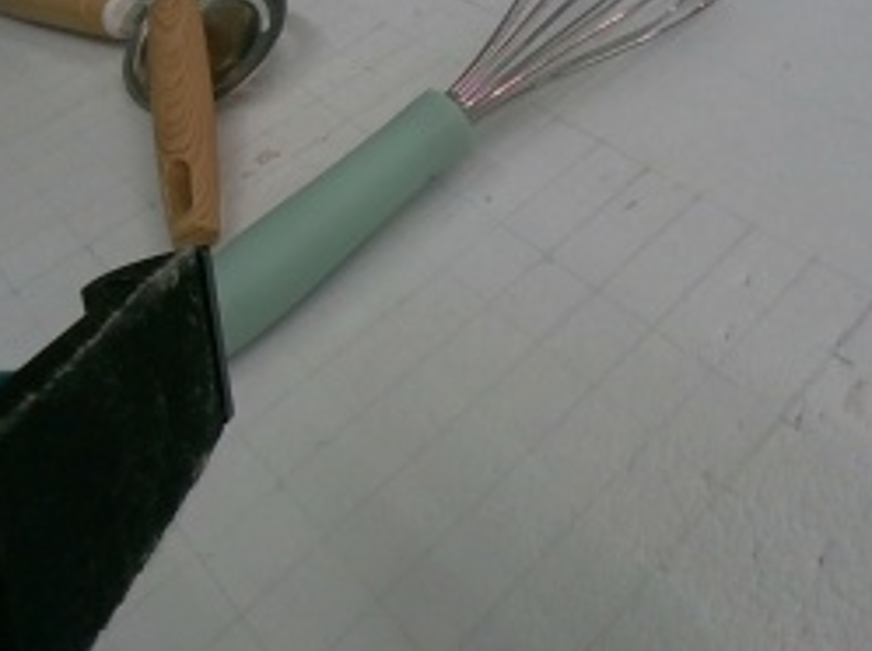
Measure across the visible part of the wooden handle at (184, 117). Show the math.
Actual size ≈ 1.8 cm
Opposite edges: (156, 121), (212, 114)
Apparent size = √((212 - 156)² + (121 - 114)²) = 56 px
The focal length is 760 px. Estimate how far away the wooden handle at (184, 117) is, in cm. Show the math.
Distance = focal length · actual size / apparent size = 760 · 1.8 / 56 = 24.4 cm
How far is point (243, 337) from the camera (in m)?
0.202
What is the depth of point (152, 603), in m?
0.168
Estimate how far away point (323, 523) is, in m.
0.175
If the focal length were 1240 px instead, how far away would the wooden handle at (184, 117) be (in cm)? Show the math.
Distance = focal length · actual size / apparent size = 1240 · 1.8 / 56 = 39.9 cm
